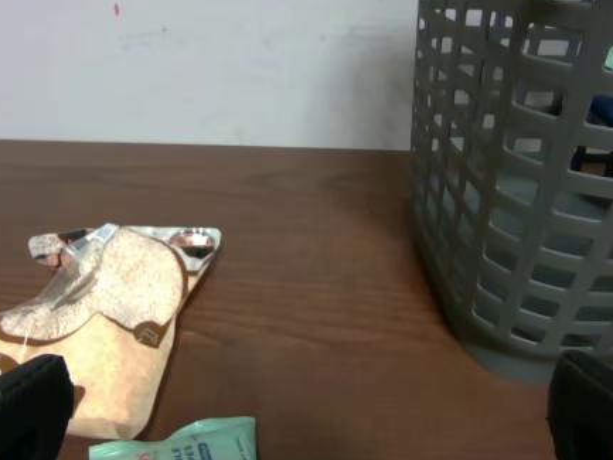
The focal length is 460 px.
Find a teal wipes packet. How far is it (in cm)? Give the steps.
Location: (210, 447)
Opposite edges: (92, 445), (254, 445)
Span in the image = 254 - 92 = 162 px
Physical span ≈ 8.2 cm
Distance = focal length * physical span / span in the image = 460 * 8.2 / 162 = 23.3 cm
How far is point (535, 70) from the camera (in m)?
0.194
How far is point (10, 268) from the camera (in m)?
0.389
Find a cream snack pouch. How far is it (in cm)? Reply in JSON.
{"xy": [96, 320], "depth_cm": 30.9}
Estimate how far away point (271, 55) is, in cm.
55.1
